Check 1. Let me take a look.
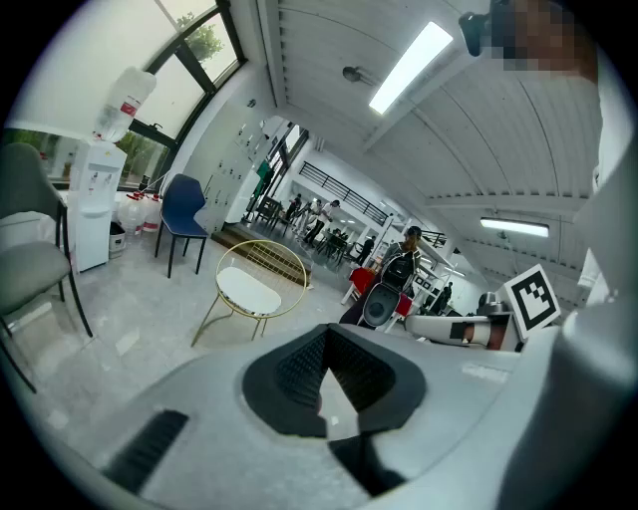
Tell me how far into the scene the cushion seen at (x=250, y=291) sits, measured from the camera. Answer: 0.82 meters
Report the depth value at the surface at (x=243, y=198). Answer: 2.40 meters
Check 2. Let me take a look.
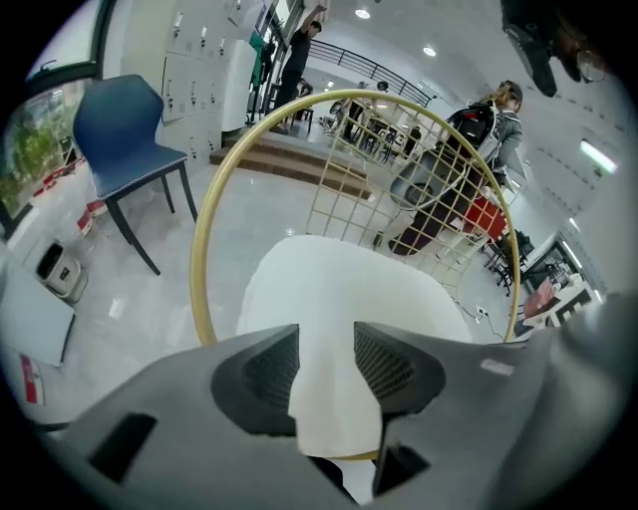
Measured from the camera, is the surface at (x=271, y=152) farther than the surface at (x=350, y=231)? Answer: yes
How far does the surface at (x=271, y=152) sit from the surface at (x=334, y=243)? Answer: 1.78 meters
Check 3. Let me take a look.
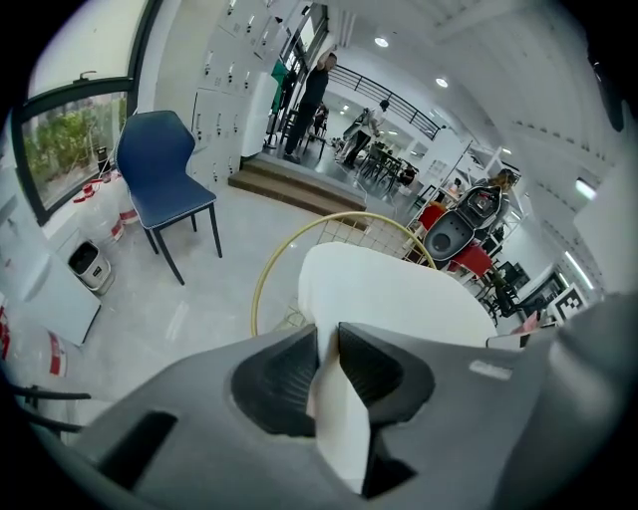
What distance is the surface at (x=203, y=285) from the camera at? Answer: 0.73 meters
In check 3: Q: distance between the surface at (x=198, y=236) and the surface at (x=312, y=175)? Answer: 1.69 meters
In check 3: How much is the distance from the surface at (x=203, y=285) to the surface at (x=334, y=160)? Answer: 3.68 meters
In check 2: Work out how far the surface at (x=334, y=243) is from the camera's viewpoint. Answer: 0.24 meters
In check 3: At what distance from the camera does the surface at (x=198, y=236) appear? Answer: 0.93 meters
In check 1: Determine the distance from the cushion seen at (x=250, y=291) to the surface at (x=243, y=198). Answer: 2.22 meters
